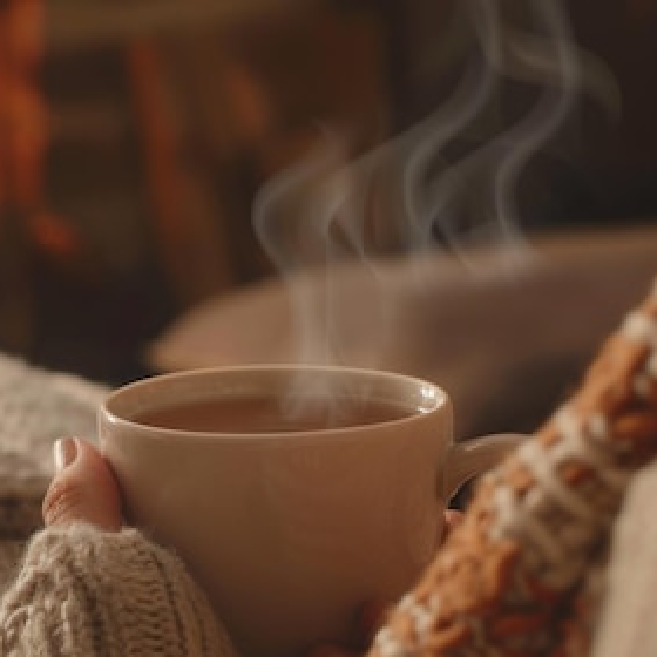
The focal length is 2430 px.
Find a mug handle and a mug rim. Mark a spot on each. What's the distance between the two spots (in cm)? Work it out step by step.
Mug handle: at (475, 458), depth ≈ 65.5 cm
Mug rim: at (273, 369), depth ≈ 69.1 cm
Difference across the image ≈ 5.7 cm
Depth difference = 69.1 - 65.5 = 3.6 cm
Straight-line distance = √(difference across the image² + depth difference²) = √(5.7² + 3.6²) = 6.7 cm
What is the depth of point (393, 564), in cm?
64.5
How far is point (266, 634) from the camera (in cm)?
65.0
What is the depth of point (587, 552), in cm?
50.5
